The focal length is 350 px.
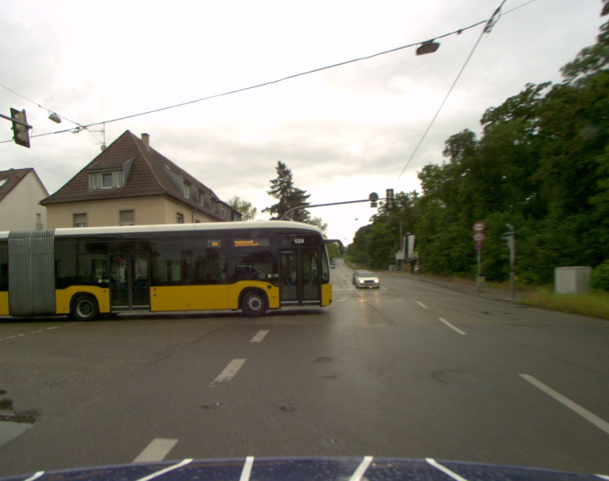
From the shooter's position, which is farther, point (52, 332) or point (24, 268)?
point (24, 268)

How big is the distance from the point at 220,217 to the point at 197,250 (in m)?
26.3

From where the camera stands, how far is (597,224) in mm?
24579

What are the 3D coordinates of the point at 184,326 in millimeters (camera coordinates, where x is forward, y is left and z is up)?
(10438, 3875, -2706)

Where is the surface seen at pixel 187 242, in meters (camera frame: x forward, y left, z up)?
(11.56, 4.06, -0.06)

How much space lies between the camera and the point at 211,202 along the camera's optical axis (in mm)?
36307

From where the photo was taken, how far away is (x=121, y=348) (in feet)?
24.0

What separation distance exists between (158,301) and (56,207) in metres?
20.1

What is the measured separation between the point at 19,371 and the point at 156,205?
2024 cm

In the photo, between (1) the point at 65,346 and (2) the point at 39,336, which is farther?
(2) the point at 39,336

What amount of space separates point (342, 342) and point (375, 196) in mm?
15676

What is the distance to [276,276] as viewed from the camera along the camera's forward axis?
1176 cm

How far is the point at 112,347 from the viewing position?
24.0 feet

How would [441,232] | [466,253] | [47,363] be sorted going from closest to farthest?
[47,363] < [466,253] < [441,232]

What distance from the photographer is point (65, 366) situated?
5790 millimetres

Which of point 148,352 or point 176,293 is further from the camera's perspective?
point 176,293

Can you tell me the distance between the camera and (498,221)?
103 ft

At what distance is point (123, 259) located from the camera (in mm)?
13406

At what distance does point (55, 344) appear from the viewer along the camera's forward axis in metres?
7.74

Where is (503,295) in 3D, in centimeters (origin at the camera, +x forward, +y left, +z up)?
(2052, -1037, -307)

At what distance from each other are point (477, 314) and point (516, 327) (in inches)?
100

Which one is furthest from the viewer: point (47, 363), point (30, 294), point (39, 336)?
point (30, 294)

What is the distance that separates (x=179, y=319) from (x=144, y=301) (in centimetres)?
210
